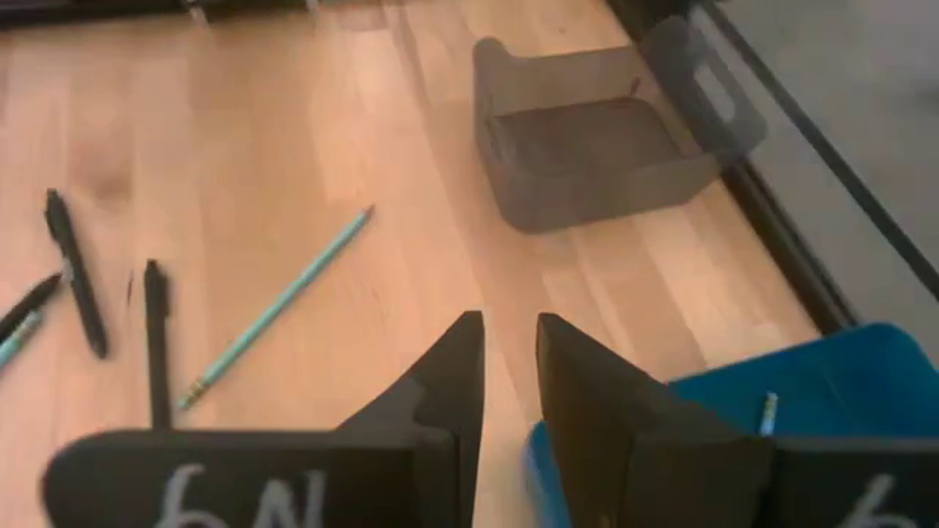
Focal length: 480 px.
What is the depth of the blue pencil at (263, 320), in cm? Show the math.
Actual size ≈ 18.7 cm
Edge pixels: (179, 408), (372, 210)
Apparent size = √((372 − 179)² + (408 − 210)²) = 277 px
Distance from the camera = focal length × actual size / apparent size = 480 × 18.7 / 277 = 32.4 cm
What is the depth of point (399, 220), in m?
0.377
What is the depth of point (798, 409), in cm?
33.1
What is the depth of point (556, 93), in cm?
42.1
